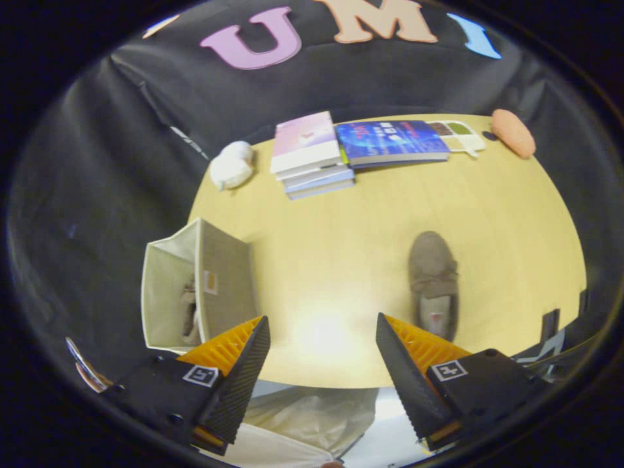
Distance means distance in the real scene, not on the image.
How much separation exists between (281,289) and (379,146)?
16.85 inches

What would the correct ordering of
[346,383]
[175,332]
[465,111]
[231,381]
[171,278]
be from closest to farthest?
[231,381] < [346,383] < [175,332] < [171,278] < [465,111]

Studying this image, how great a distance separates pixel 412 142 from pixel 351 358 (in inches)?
22.13

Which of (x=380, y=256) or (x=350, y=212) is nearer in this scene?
(x=380, y=256)

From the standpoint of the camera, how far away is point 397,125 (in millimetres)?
487

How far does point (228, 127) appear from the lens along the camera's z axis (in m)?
0.750

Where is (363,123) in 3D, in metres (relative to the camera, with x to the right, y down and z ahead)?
(0.138, -0.356, 0.510)

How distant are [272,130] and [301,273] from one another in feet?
2.351

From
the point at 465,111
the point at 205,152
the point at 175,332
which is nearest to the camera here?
the point at 175,332

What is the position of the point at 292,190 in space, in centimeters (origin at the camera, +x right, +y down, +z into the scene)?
(-4.6, -11.8, 49.6)

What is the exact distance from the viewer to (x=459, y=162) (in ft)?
1.427

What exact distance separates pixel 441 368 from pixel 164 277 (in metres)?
0.511

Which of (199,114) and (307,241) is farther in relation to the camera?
(199,114)

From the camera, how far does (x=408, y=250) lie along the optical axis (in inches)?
14.85

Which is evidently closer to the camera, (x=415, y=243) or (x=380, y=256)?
(x=415, y=243)

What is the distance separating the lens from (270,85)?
1.911 feet

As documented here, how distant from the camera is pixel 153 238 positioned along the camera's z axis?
60.8cm

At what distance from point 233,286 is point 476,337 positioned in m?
0.464

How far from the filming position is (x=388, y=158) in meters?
0.439

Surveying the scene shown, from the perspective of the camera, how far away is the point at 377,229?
16.39 inches

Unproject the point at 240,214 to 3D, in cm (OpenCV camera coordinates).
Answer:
(-20.0, -6.4, 56.9)

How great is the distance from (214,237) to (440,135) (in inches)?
25.40

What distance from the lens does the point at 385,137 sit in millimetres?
462
